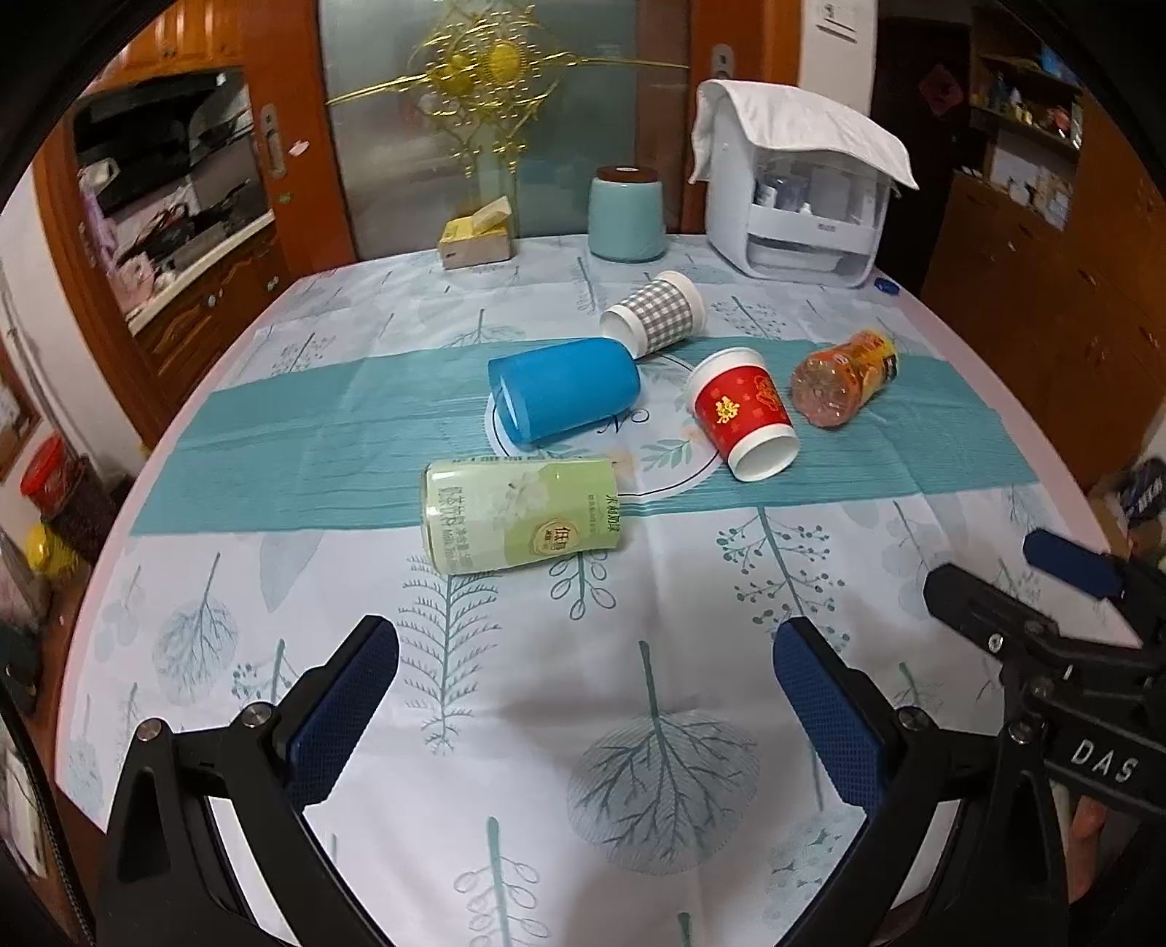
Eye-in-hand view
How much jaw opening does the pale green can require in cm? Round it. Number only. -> 6
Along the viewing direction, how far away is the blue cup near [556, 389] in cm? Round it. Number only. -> 30
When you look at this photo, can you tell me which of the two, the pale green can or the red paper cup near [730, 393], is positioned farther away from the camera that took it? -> red paper cup
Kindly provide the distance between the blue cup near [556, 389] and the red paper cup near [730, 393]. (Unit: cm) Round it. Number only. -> 12
